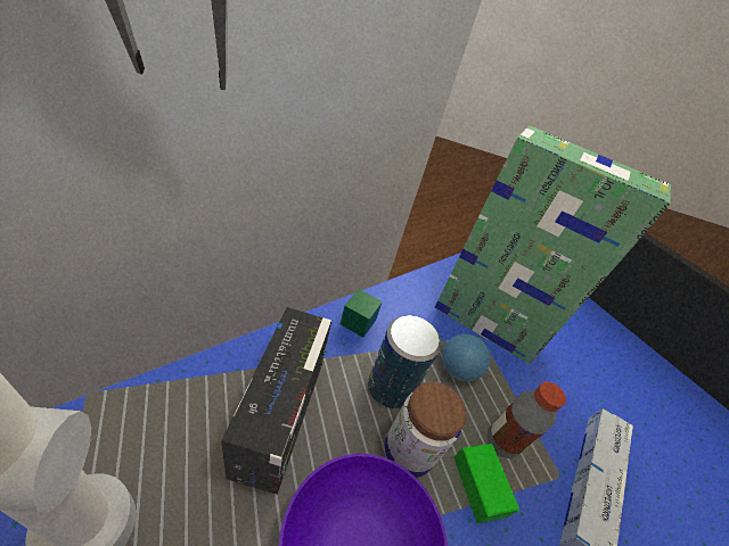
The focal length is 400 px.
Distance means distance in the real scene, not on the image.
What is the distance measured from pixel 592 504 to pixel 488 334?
0.257 m

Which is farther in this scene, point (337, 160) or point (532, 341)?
point (337, 160)

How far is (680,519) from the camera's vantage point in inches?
19.59

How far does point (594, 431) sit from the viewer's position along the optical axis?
0.534m

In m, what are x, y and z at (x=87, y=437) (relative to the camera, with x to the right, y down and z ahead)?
(-0.198, 0.117, 0.283)

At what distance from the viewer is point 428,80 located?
0.862 metres

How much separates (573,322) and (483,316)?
0.211m

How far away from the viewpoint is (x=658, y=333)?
692mm

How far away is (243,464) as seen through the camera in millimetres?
390

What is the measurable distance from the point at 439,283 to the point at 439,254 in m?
1.323

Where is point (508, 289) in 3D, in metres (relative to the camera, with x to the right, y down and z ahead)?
(0.209, 0.024, 0.576)

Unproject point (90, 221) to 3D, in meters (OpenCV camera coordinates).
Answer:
(-0.446, -0.084, 0.648)

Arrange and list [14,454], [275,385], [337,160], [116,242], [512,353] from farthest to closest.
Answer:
[337,160]
[116,242]
[512,353]
[275,385]
[14,454]

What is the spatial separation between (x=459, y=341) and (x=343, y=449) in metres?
0.210

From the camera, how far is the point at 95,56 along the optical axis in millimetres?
510

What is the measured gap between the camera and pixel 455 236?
2.155m

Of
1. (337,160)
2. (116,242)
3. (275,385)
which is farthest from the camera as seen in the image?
(337,160)

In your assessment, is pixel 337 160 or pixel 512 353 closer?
pixel 512 353

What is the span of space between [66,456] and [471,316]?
0.531m

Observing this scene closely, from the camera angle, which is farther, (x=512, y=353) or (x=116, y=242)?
(x=116, y=242)

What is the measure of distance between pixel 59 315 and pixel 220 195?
36.6 centimetres

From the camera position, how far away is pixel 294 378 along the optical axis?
1.378 feet

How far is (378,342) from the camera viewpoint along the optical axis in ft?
1.970
